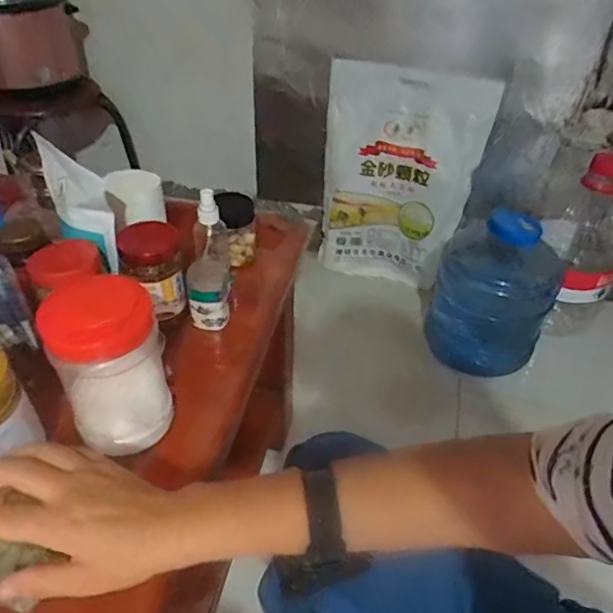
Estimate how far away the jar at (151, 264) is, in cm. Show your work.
Edge pixels: (148, 221), (159, 321)
True size ≈ 11.3 cm
Size in pixels = sqrt((159 - 148)^2 + (321 - 221)^2) = 101 px
Focal length ≈ 530 px
Depth = focal length * true size / size in pixels = 530 * 11.3 / 101 = 59.3 cm
